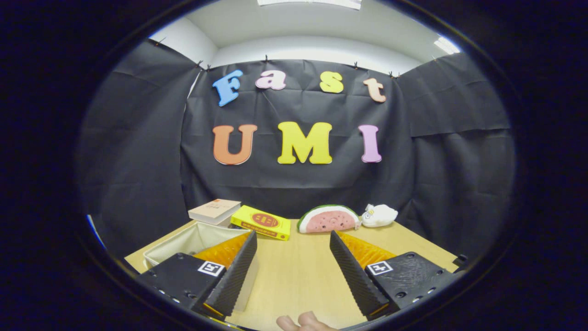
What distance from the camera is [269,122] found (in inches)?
36.93

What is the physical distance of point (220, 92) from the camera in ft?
3.032

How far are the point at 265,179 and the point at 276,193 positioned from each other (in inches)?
4.76

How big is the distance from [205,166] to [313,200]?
0.788 meters

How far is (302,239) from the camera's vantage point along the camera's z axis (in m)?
0.571

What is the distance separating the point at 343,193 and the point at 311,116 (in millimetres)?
637

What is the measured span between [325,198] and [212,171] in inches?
31.62

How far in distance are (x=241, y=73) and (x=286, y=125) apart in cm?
71.8

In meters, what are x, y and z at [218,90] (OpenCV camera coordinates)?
(-0.658, -0.730, 0.923)

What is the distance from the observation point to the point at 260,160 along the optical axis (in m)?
0.928

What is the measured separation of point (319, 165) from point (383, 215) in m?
0.528

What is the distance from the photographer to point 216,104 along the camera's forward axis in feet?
3.038

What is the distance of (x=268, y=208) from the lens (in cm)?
92.1

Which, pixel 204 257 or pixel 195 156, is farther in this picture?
pixel 195 156

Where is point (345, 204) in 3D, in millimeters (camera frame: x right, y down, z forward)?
(323, 287, 947)

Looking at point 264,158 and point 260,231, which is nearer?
point 260,231

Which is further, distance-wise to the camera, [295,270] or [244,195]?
[244,195]

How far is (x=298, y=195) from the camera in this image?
0.930 m

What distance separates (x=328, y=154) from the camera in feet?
3.107

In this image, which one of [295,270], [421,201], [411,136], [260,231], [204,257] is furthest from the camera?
[411,136]

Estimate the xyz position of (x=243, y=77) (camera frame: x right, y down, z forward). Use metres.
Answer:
(-0.452, -0.849, 0.932)

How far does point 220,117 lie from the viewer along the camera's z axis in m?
0.924

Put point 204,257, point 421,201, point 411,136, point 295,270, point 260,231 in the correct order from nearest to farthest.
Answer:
point 204,257 < point 295,270 < point 260,231 < point 421,201 < point 411,136
